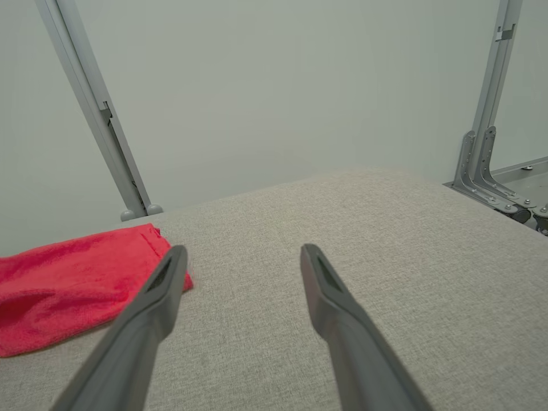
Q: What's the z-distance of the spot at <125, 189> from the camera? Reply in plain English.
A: 67.9 cm or so.
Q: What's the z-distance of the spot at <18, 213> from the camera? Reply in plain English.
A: 61.8 cm or so.
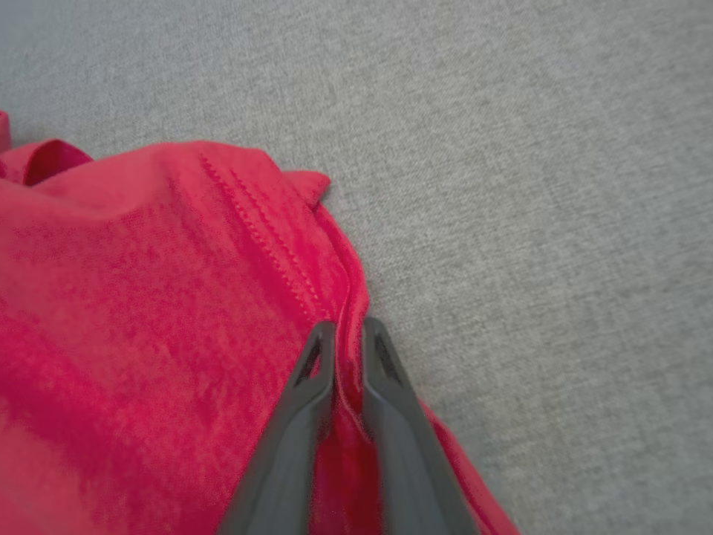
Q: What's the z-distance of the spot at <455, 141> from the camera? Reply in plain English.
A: 11.5 cm or so.
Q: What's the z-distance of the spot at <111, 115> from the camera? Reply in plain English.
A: 14.8 cm or so.
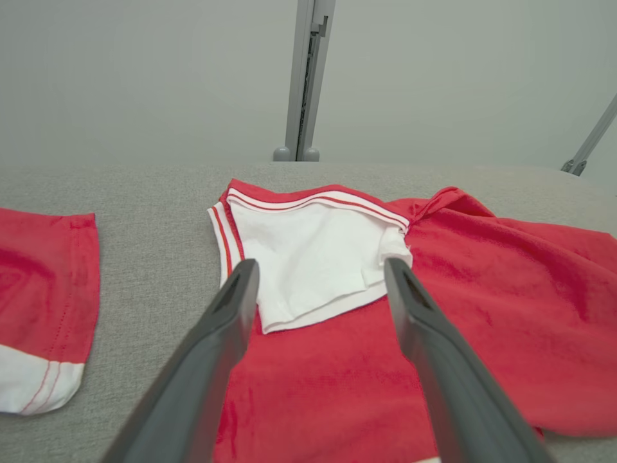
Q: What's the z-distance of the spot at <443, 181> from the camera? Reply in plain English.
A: 42.5 cm or so.
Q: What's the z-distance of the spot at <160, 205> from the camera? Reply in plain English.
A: 29.5 cm or so.
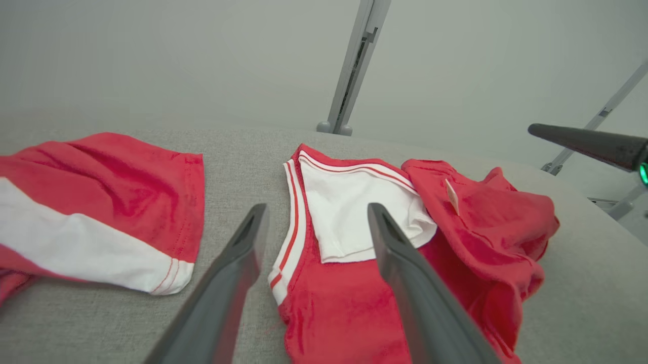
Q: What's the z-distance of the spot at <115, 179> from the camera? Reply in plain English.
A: 18.6 cm or so.
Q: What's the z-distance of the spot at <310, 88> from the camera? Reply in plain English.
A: 66.8 cm or so.
